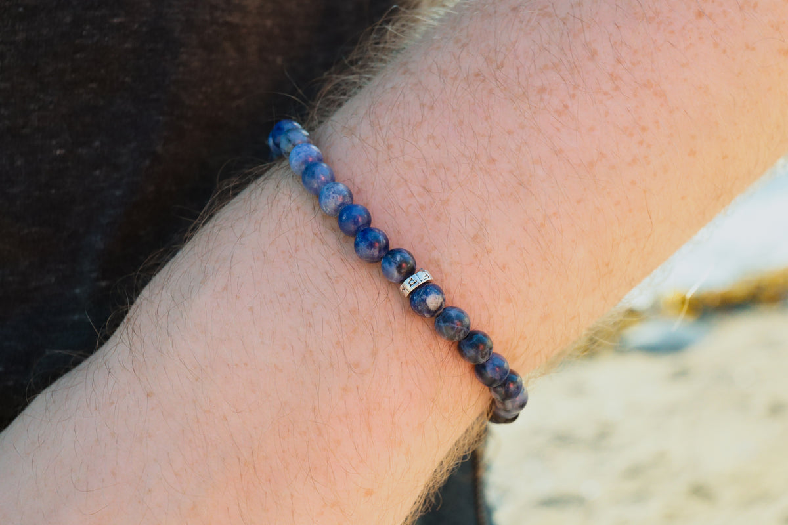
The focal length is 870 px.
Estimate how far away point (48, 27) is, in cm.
18.0
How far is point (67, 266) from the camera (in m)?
0.198
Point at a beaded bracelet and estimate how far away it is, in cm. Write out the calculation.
Position in the image: (400, 269)
Edges: (275, 125), (521, 409)
Span in the image = √((521 - 275)² + (409 - 125)²) = 376 px
Real span ≈ 6.8 cm
Distance = focal length · real span / span in the image = 870 · 6.8 / 376 = 15.7 cm
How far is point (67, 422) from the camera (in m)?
0.155
